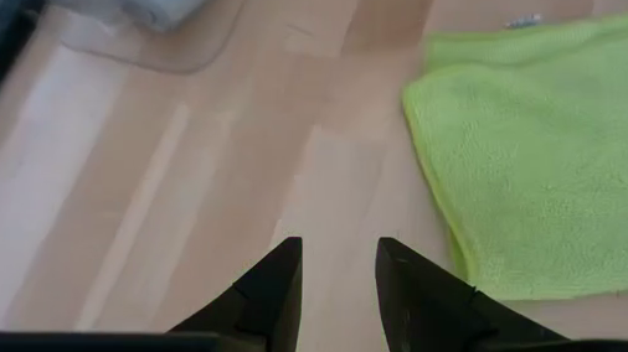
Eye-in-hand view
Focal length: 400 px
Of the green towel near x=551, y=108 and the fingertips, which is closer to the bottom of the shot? The fingertips
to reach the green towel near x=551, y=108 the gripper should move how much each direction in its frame Right: 0.130 metres, then up: 0.021 metres, then forward: 0.133 metres
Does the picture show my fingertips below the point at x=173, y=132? Yes
